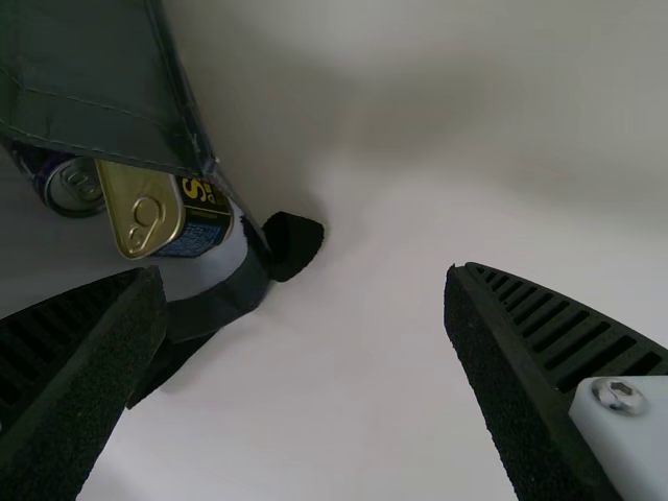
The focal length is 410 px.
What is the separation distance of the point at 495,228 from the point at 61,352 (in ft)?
0.612

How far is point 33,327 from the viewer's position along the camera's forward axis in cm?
8.1

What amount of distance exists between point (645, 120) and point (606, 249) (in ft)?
0.198

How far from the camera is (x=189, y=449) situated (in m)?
0.274

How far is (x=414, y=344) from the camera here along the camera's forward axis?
0.217m

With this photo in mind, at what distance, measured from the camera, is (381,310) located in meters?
0.226

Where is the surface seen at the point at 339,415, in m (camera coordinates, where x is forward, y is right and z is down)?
(0.232, 0.003, 0.094)

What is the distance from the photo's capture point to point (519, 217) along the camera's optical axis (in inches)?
7.91

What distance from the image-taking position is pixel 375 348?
22.6 centimetres

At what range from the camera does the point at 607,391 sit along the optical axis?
6.1cm

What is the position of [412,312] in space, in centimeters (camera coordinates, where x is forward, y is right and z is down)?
(21.9, 4.2, 3.3)

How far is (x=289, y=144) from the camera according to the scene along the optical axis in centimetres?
25.8

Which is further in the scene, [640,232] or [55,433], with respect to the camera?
[640,232]

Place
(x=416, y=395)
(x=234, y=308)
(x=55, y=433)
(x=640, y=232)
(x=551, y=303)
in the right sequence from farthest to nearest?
(x=234, y=308), (x=416, y=395), (x=640, y=232), (x=551, y=303), (x=55, y=433)

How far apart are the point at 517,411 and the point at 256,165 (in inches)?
8.95

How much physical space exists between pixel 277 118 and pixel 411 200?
105 millimetres

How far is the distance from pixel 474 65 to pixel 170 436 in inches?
11.84

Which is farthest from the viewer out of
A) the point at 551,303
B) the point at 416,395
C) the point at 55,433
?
the point at 416,395

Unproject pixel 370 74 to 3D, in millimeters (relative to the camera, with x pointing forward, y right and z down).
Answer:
(238, 21, -102)

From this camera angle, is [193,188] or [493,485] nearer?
[493,485]

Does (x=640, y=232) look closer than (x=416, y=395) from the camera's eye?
Yes

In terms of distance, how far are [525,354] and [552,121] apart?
0.162 m

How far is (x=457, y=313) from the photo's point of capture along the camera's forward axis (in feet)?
0.350
